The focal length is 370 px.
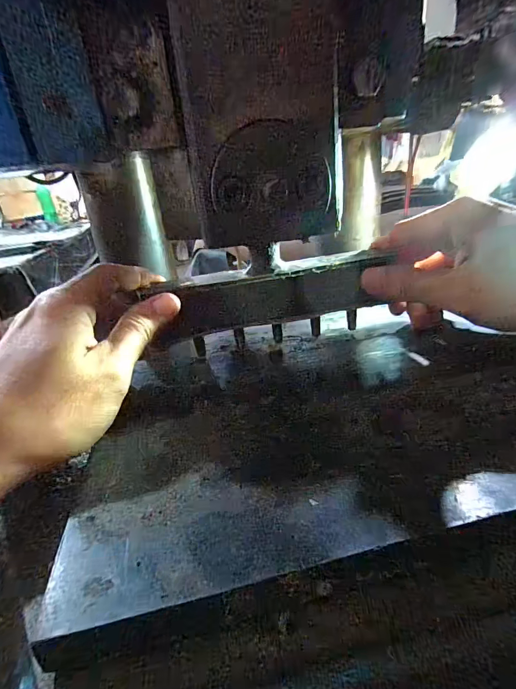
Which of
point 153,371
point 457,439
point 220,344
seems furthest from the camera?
point 220,344

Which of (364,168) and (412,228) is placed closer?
(412,228)

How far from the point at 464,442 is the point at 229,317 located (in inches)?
5.71

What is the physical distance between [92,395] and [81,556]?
0.214 feet

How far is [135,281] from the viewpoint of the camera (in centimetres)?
22.0

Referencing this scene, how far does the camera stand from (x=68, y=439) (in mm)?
154

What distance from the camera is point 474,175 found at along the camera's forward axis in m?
0.277

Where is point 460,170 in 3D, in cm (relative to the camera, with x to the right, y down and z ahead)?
(15.3, -13.2, 28.2)

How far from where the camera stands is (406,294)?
20.8cm

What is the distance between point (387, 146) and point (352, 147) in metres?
0.033

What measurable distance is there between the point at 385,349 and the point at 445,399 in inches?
1.96

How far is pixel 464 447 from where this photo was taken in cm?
18.1

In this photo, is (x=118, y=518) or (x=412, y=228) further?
(x=412, y=228)

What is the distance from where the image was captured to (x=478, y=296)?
0.185 m

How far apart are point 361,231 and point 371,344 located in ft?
0.375

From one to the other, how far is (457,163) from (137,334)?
266 mm

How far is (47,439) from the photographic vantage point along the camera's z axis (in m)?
0.150

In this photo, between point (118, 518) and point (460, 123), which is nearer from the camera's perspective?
point (118, 518)

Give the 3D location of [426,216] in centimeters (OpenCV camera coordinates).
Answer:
(9.7, -7.4, 21.5)

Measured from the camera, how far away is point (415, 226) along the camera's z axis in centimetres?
21.9

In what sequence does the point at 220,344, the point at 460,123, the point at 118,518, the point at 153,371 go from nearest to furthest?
the point at 118,518
the point at 153,371
the point at 220,344
the point at 460,123

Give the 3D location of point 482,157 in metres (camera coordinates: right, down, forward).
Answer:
(0.162, -0.135, 0.269)

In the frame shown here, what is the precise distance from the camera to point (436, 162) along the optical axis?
0.287 metres
